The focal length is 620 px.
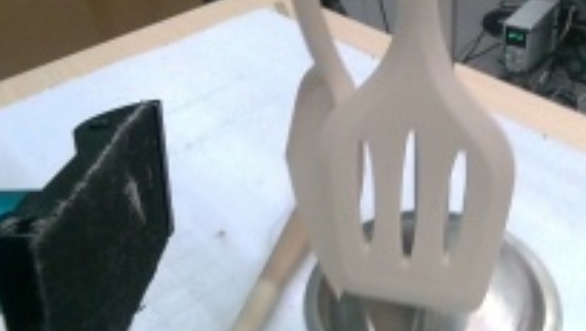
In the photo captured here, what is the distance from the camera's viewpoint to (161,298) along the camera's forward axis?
0.399 metres

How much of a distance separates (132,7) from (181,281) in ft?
5.869

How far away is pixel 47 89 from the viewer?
633 millimetres

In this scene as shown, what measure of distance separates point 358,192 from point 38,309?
7.93 inches

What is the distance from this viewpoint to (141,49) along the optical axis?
2.341 ft

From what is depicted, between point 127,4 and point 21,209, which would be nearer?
point 21,209

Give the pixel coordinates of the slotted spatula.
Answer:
(413, 172)

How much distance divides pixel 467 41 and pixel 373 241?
71.31 inches

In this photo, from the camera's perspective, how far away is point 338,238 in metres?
0.266

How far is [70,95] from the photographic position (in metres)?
0.618

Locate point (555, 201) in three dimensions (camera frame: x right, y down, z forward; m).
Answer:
(0.183, 0.025, 0.423)

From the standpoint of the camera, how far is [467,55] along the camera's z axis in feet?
6.129

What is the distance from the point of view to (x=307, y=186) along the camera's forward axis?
296 mm

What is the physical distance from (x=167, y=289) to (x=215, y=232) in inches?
2.13

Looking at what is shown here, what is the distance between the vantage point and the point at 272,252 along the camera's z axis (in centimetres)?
39.6

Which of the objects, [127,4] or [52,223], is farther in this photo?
[127,4]

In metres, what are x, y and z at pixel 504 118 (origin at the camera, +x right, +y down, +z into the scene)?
(0.178, -0.040, 0.509)

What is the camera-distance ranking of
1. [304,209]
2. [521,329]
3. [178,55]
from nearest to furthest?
[304,209]
[521,329]
[178,55]
